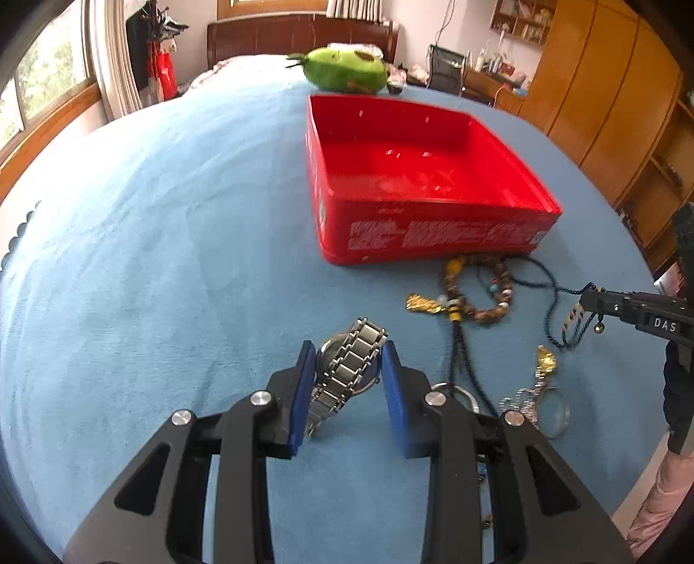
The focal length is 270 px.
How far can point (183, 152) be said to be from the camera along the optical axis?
297 millimetres

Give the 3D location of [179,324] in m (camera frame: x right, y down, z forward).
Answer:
(-0.127, 0.030, 0.172)

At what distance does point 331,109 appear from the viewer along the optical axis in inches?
10.69

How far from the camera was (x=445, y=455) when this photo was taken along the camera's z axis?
0.052 metres

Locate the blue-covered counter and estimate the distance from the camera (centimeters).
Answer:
[152,260], 19.7 centimeters

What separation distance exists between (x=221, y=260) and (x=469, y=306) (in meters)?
0.211

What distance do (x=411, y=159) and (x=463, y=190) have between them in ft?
0.271

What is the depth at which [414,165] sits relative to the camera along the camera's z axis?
32.1 centimetres

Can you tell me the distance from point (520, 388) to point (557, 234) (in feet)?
0.844

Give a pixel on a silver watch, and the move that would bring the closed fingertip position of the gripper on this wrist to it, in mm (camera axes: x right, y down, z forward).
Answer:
(347,369), offset (0, 1, -21)

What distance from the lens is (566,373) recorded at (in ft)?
0.609

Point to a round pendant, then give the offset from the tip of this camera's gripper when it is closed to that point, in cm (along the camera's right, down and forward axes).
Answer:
(538, 401), offset (16.4, 6.6, 4.0)

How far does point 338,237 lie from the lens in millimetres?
190

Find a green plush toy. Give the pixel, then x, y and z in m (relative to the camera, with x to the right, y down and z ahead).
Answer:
[345, 70], at (-0.005, -0.410, 0.387)

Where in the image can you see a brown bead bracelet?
(482,286)

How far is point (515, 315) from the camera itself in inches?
8.41

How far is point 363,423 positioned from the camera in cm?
15.5

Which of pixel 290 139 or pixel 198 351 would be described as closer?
pixel 198 351

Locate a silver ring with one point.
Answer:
(461, 391)

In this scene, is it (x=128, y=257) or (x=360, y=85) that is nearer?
(x=128, y=257)

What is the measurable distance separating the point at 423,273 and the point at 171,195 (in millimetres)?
283

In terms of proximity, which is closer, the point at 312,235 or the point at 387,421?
the point at 387,421

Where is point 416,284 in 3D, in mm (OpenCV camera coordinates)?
(57, -1, 216)
